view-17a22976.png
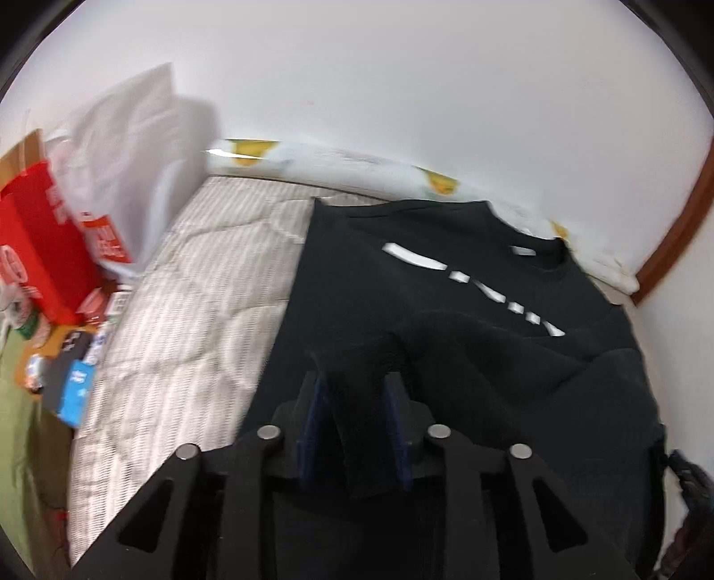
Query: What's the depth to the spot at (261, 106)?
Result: 273 millimetres
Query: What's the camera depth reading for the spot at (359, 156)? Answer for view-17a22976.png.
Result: 307 millimetres
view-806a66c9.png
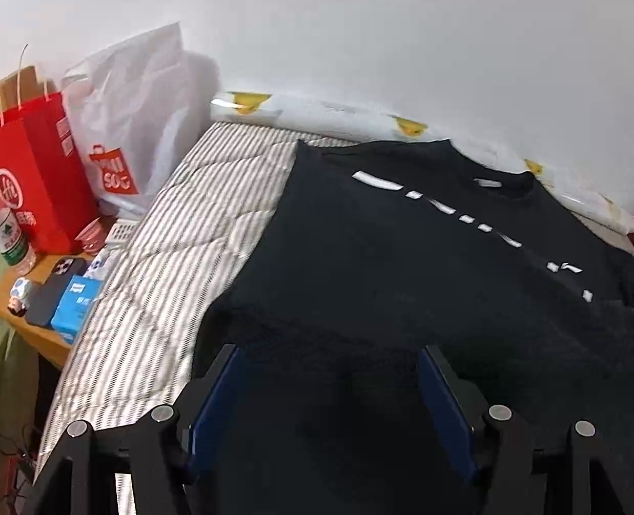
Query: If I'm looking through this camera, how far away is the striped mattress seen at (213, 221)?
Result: 305 millimetres
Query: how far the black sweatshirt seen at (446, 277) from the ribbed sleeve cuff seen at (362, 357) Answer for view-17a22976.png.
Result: 127 millimetres
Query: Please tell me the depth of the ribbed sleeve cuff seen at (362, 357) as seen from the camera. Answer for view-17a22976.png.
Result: 158 millimetres
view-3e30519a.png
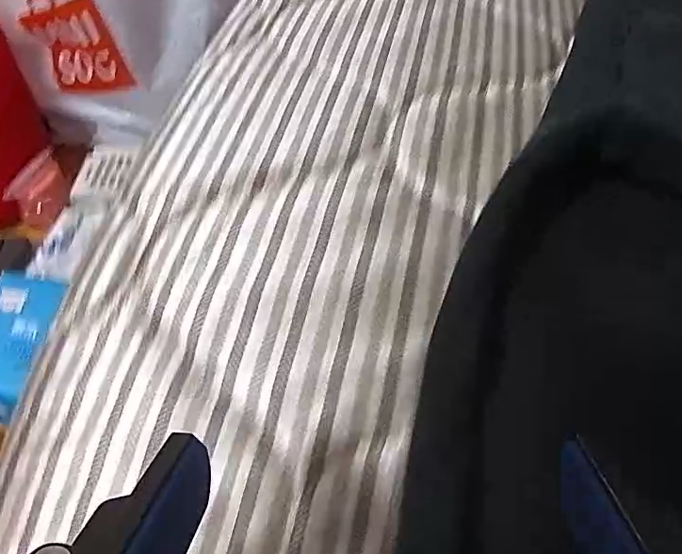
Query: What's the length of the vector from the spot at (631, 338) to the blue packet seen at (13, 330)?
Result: 328 millimetres
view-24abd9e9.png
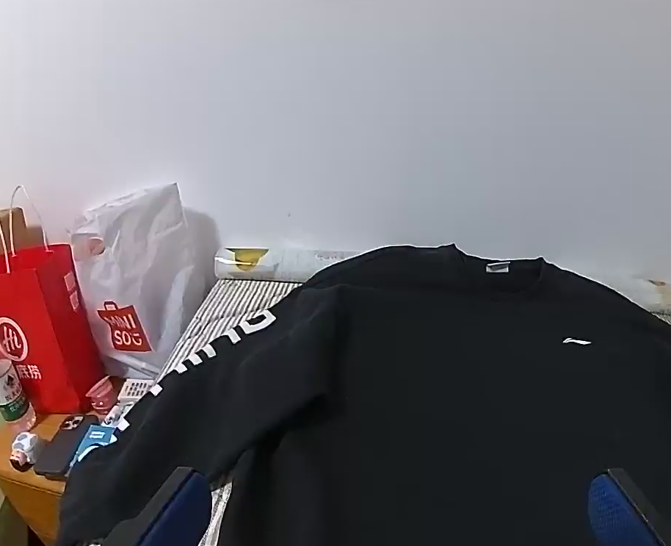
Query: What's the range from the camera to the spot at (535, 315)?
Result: 645 millimetres
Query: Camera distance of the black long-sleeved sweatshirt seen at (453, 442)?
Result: 423 millimetres
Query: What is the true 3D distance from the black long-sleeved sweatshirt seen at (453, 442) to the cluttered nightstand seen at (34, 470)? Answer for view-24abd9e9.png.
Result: 618 millimetres
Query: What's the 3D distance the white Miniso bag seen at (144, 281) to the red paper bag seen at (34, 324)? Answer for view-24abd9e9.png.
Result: 206 millimetres
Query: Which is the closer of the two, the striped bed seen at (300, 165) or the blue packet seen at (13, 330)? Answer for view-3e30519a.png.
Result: The striped bed
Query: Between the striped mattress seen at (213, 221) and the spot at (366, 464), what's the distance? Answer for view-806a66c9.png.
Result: 255 millimetres
